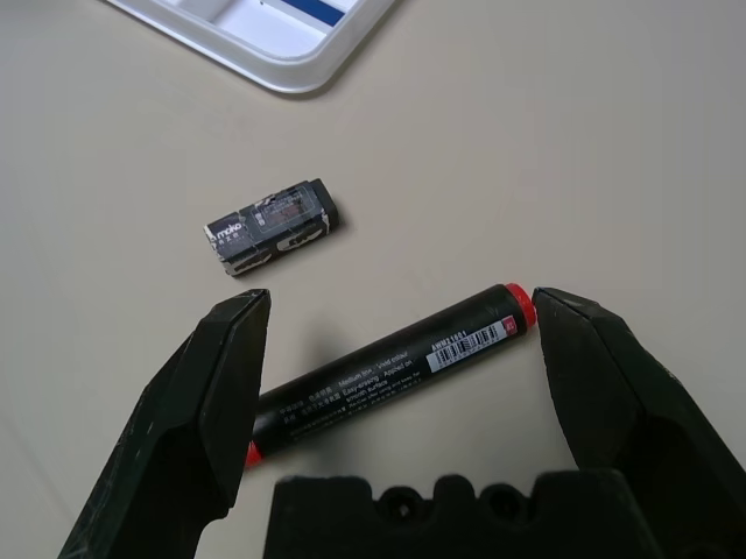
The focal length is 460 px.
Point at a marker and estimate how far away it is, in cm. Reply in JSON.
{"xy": [386, 374], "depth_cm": 13.9}
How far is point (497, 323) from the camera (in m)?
0.143
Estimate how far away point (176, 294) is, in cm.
15.9
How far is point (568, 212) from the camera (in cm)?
16.9
